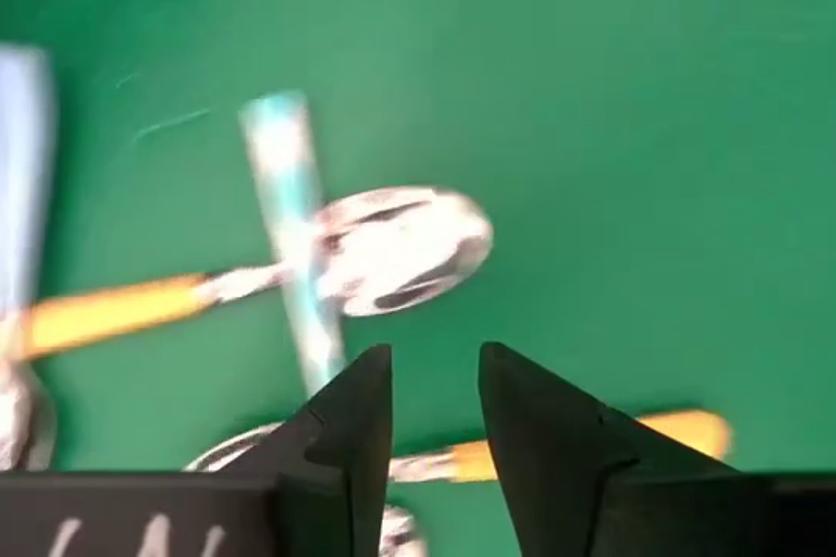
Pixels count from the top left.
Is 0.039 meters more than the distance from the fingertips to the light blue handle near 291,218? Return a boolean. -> false
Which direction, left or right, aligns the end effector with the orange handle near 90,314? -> left
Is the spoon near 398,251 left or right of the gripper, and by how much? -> 0.006 meters to the left
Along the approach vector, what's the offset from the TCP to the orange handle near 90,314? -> about 0.063 meters
